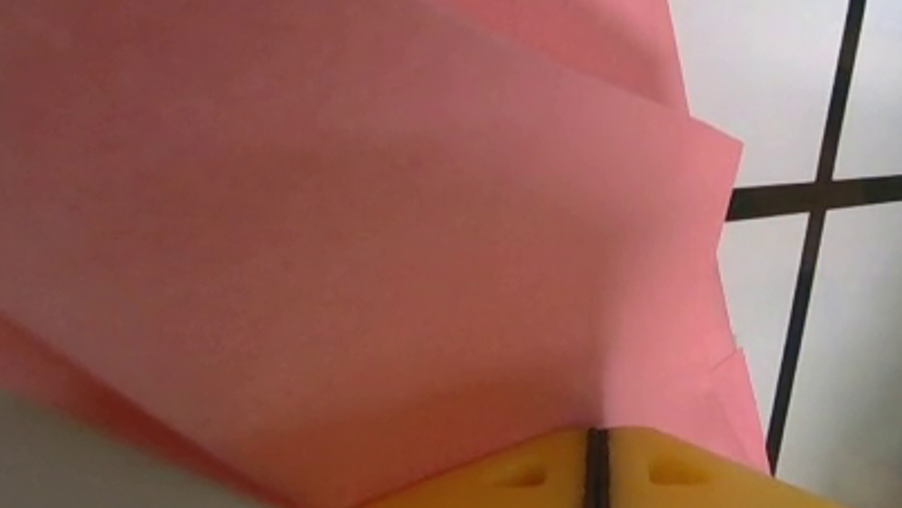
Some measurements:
Measured left/right from the fingertips, the thin pink-red paper sheet at (334, 207) sits 2 cm left.
Relative to where the jaws point in the wrist view, the thin pink-red paper sheet at (334, 207) is 4 cm up.
